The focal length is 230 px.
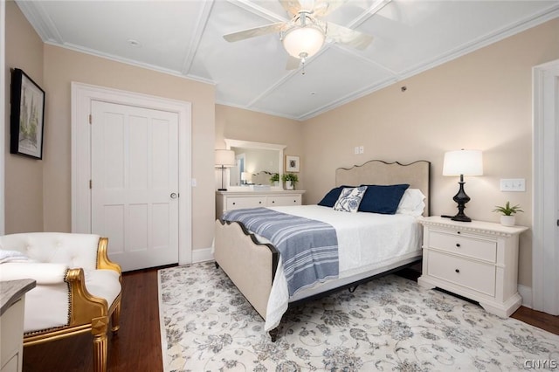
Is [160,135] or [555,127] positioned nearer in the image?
[555,127]

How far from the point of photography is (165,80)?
2914 mm

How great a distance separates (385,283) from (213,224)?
2.32 metres

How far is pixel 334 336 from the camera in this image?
163 centimetres

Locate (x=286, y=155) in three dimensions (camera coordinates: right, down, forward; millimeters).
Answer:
(155, -647, 4719)

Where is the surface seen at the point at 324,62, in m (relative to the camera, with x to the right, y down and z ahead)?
(0.53, -1.45, 2.66)

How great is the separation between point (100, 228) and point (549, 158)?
4.45 metres

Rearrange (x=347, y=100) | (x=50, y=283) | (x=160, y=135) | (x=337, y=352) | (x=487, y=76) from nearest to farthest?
(x=50, y=283) → (x=337, y=352) → (x=487, y=76) → (x=160, y=135) → (x=347, y=100)

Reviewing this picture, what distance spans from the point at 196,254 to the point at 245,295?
1494 mm

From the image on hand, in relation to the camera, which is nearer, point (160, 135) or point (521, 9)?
point (521, 9)

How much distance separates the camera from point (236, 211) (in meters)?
2.67

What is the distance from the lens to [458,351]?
1.48 meters

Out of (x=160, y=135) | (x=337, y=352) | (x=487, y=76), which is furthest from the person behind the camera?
(x=160, y=135)

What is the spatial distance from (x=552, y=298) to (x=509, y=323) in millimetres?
516

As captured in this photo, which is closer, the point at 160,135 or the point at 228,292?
the point at 228,292

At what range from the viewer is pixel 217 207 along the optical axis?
3.72 meters

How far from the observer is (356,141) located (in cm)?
368

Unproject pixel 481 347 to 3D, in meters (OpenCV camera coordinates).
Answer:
(1.35, 1.08, 1.52)

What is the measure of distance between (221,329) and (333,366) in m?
0.83

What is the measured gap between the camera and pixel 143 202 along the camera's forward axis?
2820 mm

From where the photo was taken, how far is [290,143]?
4777 millimetres

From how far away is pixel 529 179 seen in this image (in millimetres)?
2014

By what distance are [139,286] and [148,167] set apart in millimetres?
1387
